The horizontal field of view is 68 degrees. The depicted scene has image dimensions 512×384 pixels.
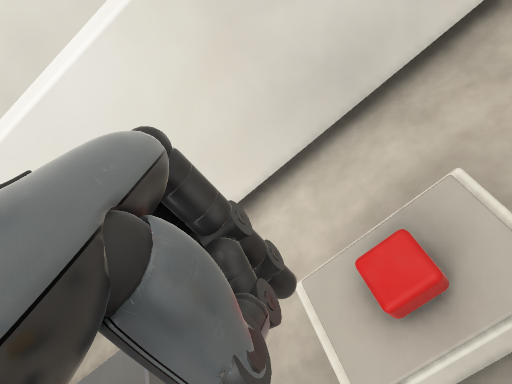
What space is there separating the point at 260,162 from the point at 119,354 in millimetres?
325

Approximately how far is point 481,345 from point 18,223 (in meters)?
0.287

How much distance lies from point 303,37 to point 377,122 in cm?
15.4

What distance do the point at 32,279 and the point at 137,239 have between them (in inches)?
1.02

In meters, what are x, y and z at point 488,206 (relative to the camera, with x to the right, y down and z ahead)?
(0.177, 0.011, 0.288)

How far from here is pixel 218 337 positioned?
9.4 cm

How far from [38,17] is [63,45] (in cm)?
5.9

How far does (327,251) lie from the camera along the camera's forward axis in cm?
44.4

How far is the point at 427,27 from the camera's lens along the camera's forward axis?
44.6 cm

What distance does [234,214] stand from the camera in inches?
6.03

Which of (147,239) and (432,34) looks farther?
(432,34)

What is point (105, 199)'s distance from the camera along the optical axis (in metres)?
0.086

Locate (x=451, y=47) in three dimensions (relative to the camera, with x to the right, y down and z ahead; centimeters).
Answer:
(24.4, -18.1, 47.2)

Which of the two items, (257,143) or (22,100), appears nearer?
(22,100)

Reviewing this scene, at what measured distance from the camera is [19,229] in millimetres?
66

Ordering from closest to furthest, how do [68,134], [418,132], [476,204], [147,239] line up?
1. [147,239]
2. [476,204]
3. [68,134]
4. [418,132]

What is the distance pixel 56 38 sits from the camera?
71.2 centimetres

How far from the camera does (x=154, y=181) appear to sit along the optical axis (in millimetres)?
110

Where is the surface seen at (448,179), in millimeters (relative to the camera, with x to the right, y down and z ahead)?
(158, -10, 310)

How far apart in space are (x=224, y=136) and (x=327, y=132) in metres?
0.158

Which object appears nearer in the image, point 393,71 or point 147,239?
point 147,239

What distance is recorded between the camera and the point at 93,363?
60.1cm

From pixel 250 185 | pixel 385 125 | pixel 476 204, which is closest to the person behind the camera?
pixel 476 204
